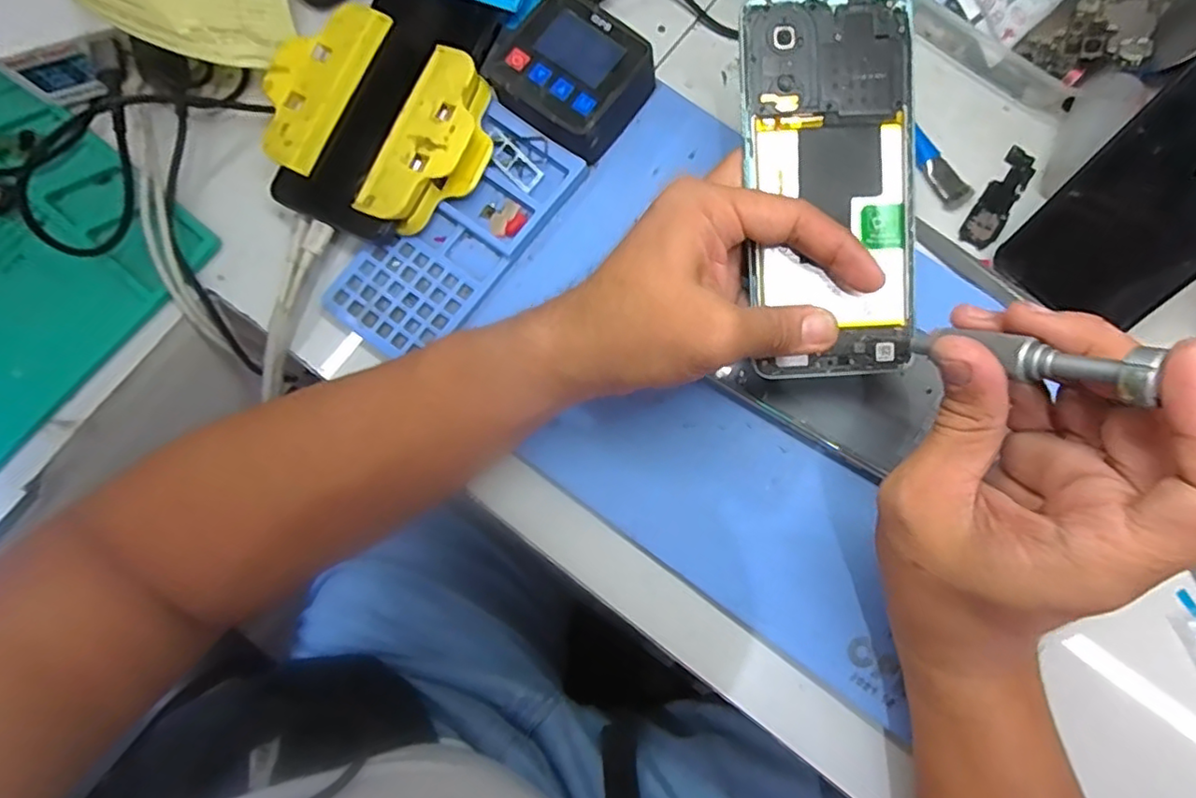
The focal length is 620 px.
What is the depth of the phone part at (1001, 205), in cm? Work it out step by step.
Edges: (1028, 154), (970, 246)
Actual size ~ 6.3 cm
Apparent size = sqrt((1028 - 970)**2 + (246 - 154)**2) = 109 px
Depth = focal length * actual size / apparent size = 620 * 6.3 / 109 = 35.8 cm
